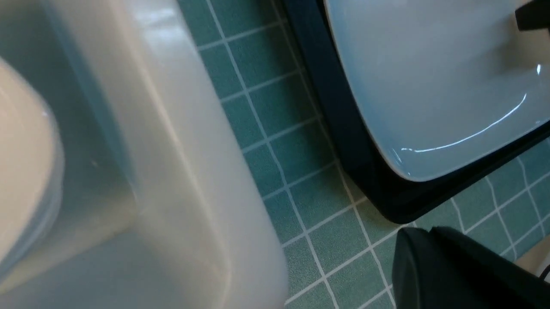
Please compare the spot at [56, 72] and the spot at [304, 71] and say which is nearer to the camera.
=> the spot at [56, 72]
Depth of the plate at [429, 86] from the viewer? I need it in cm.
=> 33.8 cm
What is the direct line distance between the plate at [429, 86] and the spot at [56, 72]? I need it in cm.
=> 28.4 cm
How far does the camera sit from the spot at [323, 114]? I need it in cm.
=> 27.6 cm
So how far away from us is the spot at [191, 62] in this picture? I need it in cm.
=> 12.1 cm
